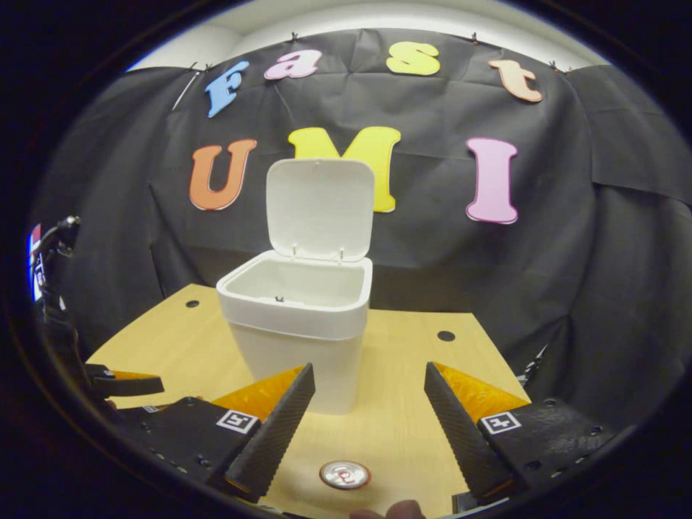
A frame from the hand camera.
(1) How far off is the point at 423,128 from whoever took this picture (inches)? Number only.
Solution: 22
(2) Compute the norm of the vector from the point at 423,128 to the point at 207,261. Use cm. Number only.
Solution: 90
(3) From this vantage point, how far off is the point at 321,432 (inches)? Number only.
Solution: 11
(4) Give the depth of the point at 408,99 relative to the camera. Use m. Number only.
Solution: 0.54
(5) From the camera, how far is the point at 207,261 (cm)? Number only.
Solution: 77
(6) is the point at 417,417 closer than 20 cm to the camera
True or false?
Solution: False
